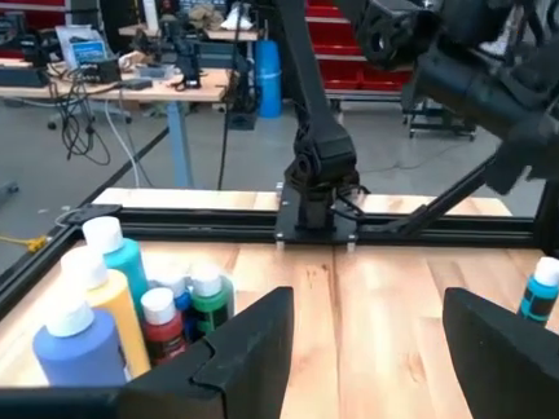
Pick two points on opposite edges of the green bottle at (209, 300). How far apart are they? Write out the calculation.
True span ≈ 3.3 cm
Endpoints: (192, 301), (227, 299)
Span in pixels = sqrt((227 - 192)^2 + (301 - 299)^2) = 35 px
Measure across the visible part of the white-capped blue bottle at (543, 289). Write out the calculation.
True span ≈ 3.4 cm
Endpoints: (527, 283), (558, 295)
Span in pixels = sqrt((558 - 527)^2 + (295 - 283)^2) = 33 px
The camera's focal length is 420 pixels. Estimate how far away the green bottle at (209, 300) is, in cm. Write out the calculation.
Depth = focal length * true span / span in pixels = 420 * 3.3 / 35 = 39.6 cm
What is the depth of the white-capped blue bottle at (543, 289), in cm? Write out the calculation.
Depth = focal length * true span / span in pixels = 420 * 3.4 / 33 = 43.3 cm
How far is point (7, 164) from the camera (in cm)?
296.2
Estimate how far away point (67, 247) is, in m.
0.607
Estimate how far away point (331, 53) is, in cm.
419.3
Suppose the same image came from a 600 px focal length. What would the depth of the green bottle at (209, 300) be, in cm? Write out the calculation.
Depth = focal length * true span / span in pixels = 600 * 3.3 / 35 = 56.6 cm
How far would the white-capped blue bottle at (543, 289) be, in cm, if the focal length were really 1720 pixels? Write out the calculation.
Depth = focal length * true span / span in pixels = 1720 * 3.4 / 33 = 177.2 cm
